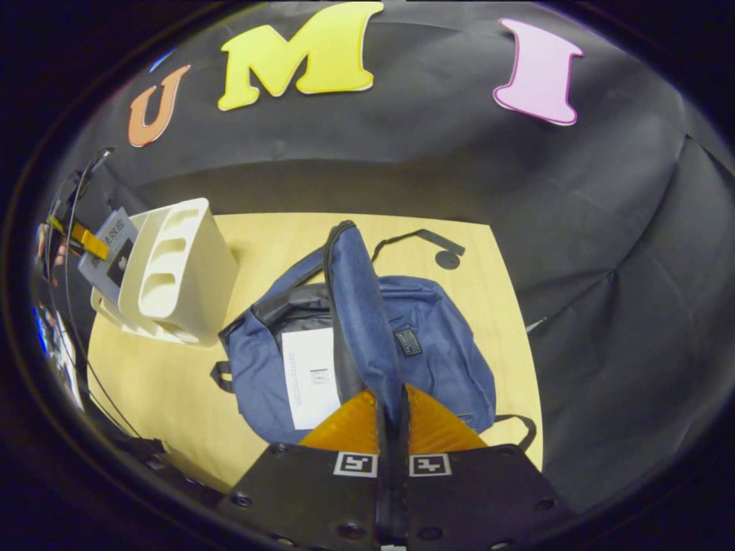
What's the straight distance from the white sheet at 311,375 over to the blue schoolbag at 434,344?
=> The distance from the white sheet at 311,375 to the blue schoolbag at 434,344 is 19.9 centimeters.
What's the straight distance from the spot at 505,194 over to the spot at 579,321?
=> The distance from the spot at 505,194 to the spot at 579,321 is 57.8 centimeters.
What's the straight distance from the spot at 251,245 over to the spot at 543,439?
=> The distance from the spot at 251,245 to the spot at 543,439 is 140.6 centimeters.
What's the straight distance from the spot at 321,239 over to the spot at 294,340?
=> The distance from the spot at 321,239 to the spot at 294,340 is 29.5 centimeters.
camera to the white sheet at 311,375 distance pls
=> The distance between the camera and the white sheet at 311,375 comes out to 36.1 centimeters.
